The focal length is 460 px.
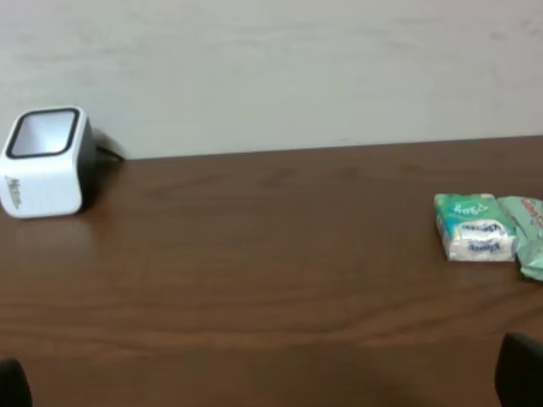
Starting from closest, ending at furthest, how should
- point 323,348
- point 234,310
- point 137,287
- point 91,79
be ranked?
point 323,348, point 234,310, point 137,287, point 91,79

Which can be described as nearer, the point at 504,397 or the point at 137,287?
the point at 504,397

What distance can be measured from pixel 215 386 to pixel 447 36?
45.7 cm

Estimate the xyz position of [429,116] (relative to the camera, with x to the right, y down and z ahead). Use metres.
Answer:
(0.196, -0.108, 0.587)

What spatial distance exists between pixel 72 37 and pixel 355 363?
1.499 feet

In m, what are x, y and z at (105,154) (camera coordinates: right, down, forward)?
(-0.216, -0.063, 0.588)

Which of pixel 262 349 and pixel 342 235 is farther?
pixel 342 235

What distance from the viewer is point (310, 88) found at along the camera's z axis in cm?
55.3

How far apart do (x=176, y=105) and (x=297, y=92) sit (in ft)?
0.48

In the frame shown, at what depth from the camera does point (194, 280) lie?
388 mm

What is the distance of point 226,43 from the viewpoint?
20.45 inches

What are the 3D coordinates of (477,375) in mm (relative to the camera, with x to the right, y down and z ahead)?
(130, 109, 293)

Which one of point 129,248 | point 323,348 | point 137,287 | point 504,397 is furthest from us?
point 129,248

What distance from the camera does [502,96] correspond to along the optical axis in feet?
1.89

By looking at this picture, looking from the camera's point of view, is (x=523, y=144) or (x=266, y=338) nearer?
(x=266, y=338)

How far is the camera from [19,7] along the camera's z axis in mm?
496

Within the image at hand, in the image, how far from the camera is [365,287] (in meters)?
0.37

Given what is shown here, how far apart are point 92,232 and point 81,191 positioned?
4.4 centimetres

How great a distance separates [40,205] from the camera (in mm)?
461

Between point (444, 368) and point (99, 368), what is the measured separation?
0.23 m

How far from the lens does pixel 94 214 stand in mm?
492

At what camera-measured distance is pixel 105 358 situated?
315 millimetres

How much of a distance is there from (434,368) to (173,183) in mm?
362
